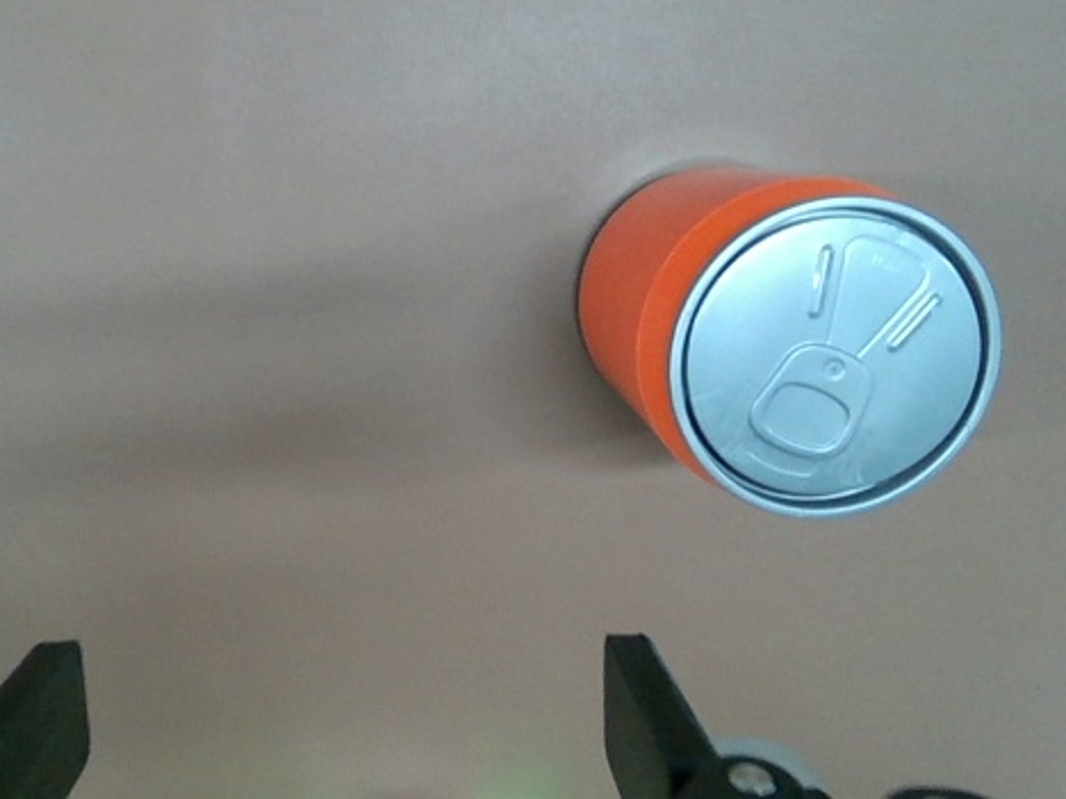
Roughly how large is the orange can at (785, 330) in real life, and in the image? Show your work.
Physical size ≈ 25.0 cm
Edge pixels: (598, 232), (973, 429)
Size in pixels = √((973 - 598)² + (429 - 232)²) = 424 px
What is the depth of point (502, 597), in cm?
69.6
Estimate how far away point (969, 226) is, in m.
0.628
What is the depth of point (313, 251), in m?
0.639
